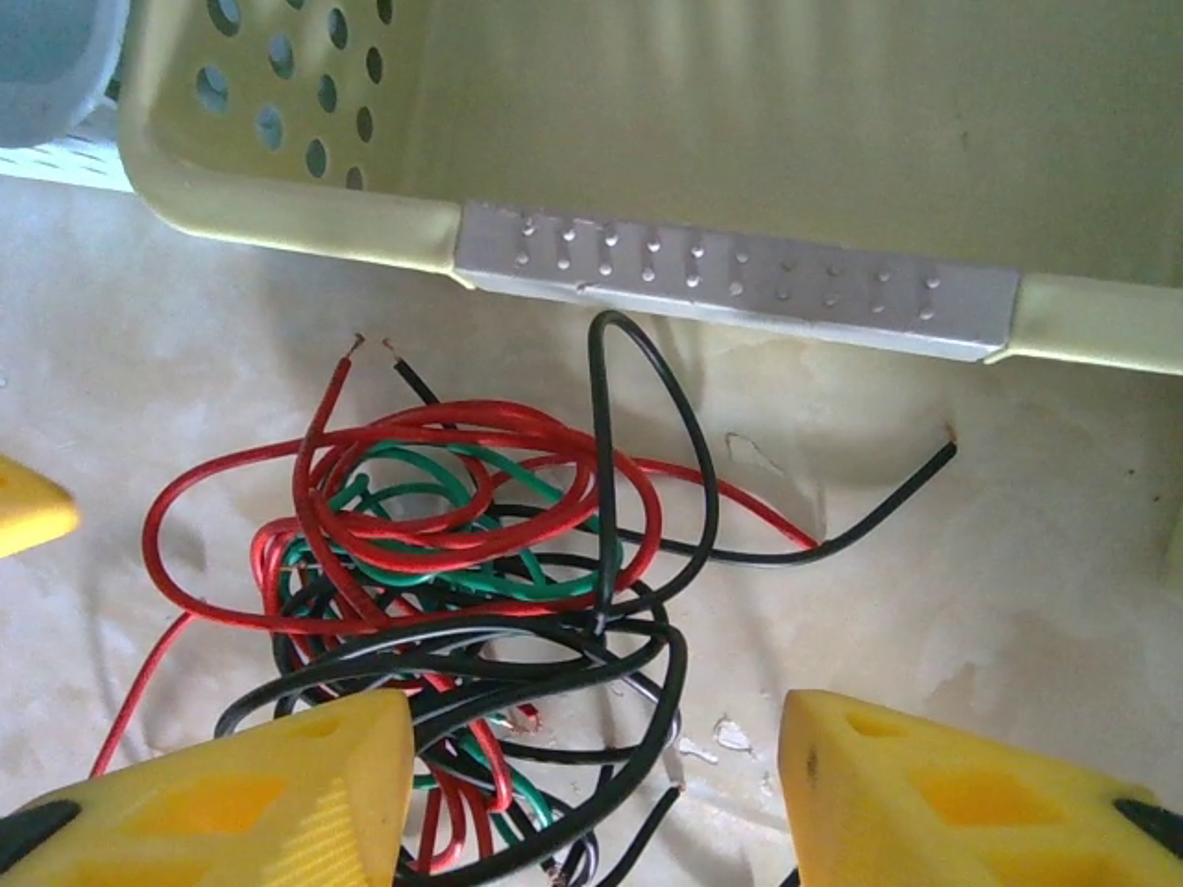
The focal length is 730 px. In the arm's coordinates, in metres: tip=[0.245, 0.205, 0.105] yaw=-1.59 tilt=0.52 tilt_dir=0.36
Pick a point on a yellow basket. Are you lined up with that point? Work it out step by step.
Yellow basket: at (1000, 133)
Going straight down, the gripper lands at: (649, 635)
Offset right in the picture: about 0.079 m
Offset up in the picture: about 0.112 m
Picture right, in the arm's axes = (cos(yaw), sin(yaw)) = (cos(-1.59), sin(-1.59)) = (-0.019, -1.000)
Picture up, in the arm's axes = (-sin(yaw), cos(yaw)) = (1.000, -0.019)
Move = offset right * picture right + offset up * picture up = 0.079 * (-0.019, -1.000) + 0.112 * (1.000, -0.019) = (0.110, -0.081) m
Target = tip + move = (0.245, 0.205) + (0.110, -0.081) = (0.355, 0.124) m
Length of the move = sqrt(0.110^2 + (-0.081)^2) = 0.137 m
Lined up (within 0.02 m)? 0.137 >= 0.02, so no
